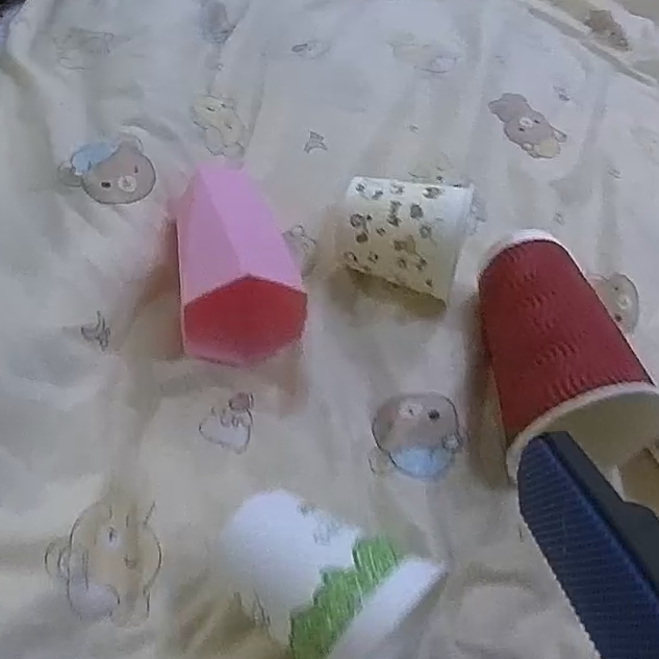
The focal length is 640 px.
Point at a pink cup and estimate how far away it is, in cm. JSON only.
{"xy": [238, 274], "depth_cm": 29.5}
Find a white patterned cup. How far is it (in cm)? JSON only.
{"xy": [343, 599], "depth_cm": 20.3}
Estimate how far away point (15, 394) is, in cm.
27.8
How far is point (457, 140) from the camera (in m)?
0.46
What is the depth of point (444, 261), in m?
0.33
